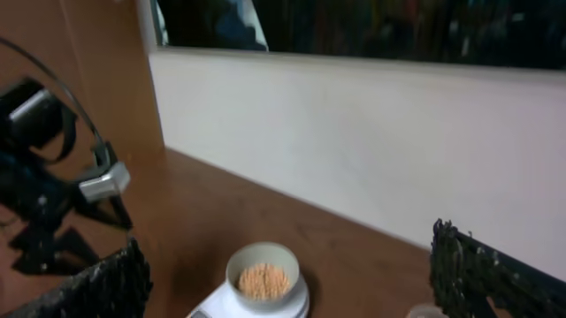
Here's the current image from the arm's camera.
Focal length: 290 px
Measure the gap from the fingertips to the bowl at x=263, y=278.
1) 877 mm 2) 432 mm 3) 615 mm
2) 432 mm
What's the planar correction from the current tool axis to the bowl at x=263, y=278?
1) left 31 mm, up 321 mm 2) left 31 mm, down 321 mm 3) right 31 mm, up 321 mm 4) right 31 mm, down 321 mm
2) left 31 mm, down 321 mm
